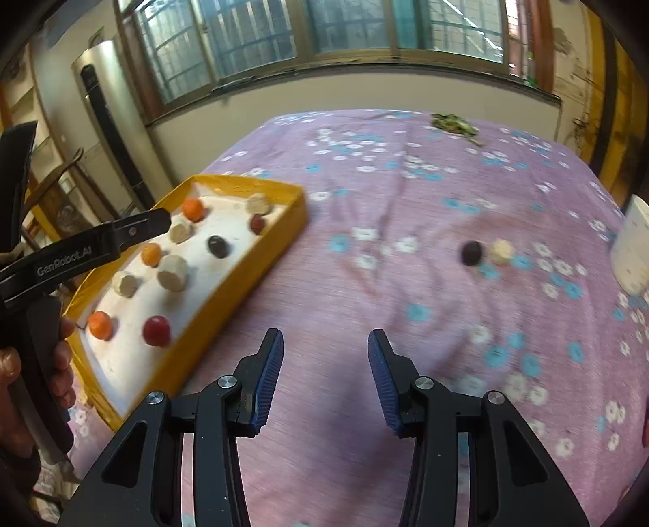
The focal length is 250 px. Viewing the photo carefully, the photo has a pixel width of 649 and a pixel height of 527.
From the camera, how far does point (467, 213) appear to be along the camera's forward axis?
25.2cm

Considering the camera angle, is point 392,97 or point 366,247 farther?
point 392,97

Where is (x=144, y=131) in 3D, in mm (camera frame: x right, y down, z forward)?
(-1309, -1024, 1264)

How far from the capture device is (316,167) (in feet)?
1.228

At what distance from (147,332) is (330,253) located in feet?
0.648

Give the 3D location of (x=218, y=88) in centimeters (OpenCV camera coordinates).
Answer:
(-60.4, -106.1, 107.3)

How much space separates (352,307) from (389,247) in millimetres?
76

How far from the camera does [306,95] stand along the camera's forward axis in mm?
1073

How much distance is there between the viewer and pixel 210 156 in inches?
60.25

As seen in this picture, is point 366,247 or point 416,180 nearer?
point 366,247

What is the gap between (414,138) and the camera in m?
0.408

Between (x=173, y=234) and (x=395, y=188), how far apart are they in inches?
11.72

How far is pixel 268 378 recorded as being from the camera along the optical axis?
3.38 inches

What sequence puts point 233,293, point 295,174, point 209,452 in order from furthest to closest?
point 295,174
point 233,293
point 209,452

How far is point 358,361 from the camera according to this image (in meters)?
0.174

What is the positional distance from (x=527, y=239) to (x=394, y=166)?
0.218 m

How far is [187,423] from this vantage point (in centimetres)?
6.1

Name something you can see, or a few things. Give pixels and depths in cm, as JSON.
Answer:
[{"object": "dark fruit", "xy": [470, 252], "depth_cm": 20.1}]
